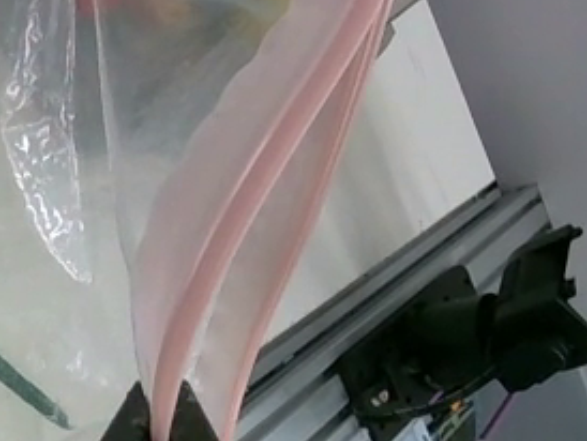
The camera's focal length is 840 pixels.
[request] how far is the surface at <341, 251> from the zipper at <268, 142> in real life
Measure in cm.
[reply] Approximately 48.0 centimetres.
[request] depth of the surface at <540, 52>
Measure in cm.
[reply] It's roughly 85.6 centimetres from the lens.
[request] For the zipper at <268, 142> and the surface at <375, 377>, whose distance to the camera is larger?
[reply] The surface at <375, 377> lies farther out.
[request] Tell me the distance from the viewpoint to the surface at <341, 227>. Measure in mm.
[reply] Its depth is about 632 millimetres.
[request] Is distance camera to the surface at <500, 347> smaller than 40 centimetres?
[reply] no
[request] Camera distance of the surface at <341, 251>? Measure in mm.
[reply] About 626 millimetres.
